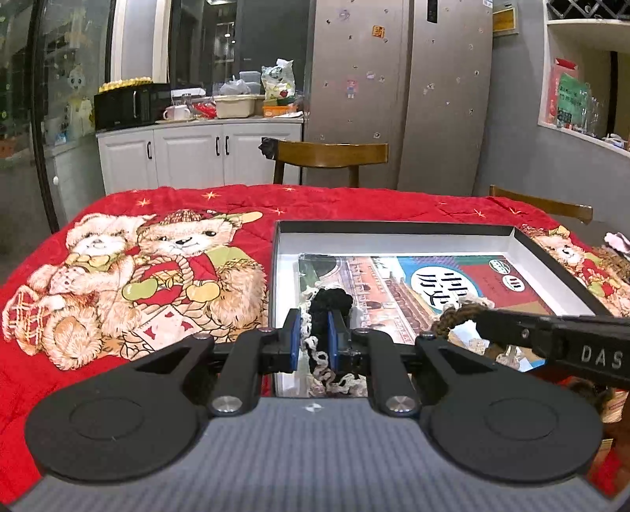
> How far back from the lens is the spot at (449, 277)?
0.286 metres
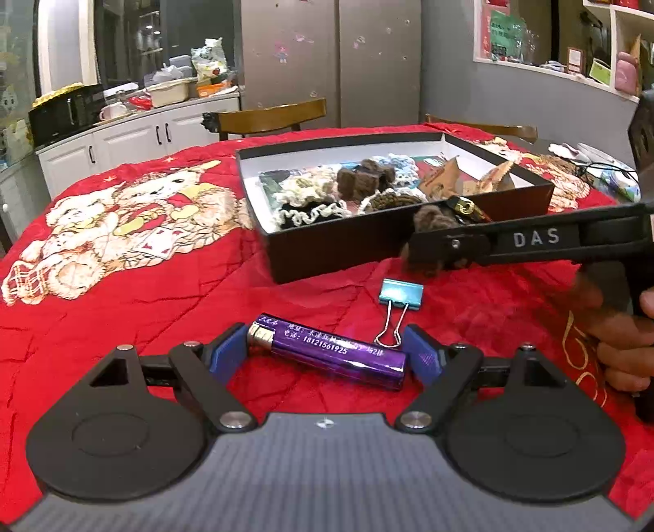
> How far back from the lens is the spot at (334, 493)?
0.040 metres
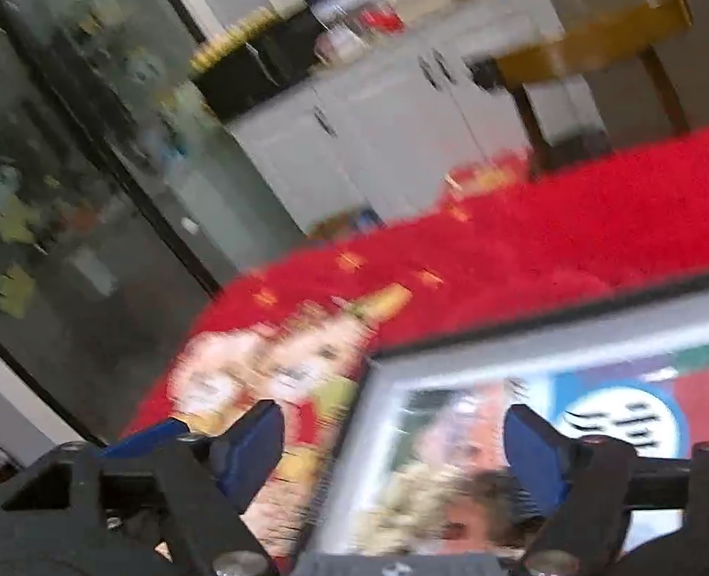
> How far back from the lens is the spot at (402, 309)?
0.470 metres
